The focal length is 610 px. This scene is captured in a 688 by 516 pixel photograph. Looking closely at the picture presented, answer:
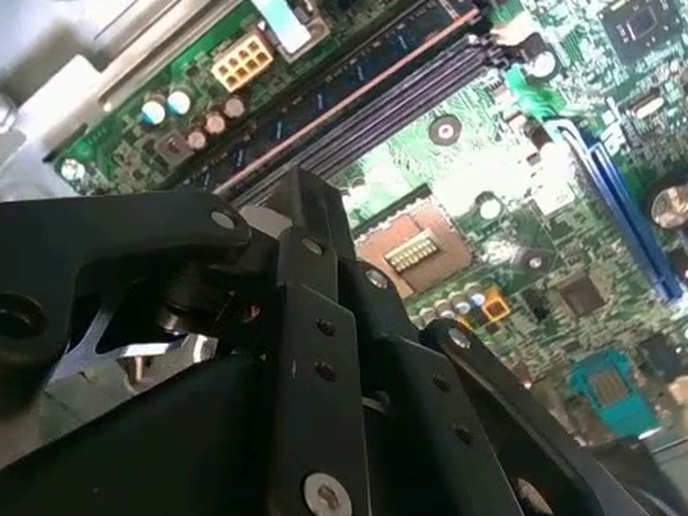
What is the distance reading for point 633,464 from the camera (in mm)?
245

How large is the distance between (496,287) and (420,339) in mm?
157

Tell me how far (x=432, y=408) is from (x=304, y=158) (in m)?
0.14

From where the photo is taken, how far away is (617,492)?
0.10 m

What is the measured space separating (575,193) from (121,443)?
217 mm

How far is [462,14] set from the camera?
16.3 cm

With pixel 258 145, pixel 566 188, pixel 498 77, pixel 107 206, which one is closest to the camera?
pixel 107 206

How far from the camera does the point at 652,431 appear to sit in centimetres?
27.5

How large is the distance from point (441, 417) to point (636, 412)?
22.6cm

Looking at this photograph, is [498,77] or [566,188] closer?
[498,77]

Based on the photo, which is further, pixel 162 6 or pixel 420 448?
pixel 162 6

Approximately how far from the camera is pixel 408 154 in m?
0.23

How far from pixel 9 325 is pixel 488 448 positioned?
0.207ft

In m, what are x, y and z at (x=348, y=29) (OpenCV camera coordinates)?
(0.001, -0.075, 0.196)

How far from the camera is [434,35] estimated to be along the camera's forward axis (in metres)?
0.16

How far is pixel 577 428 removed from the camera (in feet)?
0.91

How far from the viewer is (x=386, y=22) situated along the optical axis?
0.19 m

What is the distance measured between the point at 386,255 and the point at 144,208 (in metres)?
0.16

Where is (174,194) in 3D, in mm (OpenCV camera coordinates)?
(-32, -12, 112)

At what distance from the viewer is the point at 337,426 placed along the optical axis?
2.92 inches

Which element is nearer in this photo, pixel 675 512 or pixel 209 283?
pixel 209 283

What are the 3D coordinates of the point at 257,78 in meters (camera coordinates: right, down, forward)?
(-0.029, -0.060, 0.198)

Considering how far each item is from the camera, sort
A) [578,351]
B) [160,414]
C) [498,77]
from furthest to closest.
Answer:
[578,351], [498,77], [160,414]
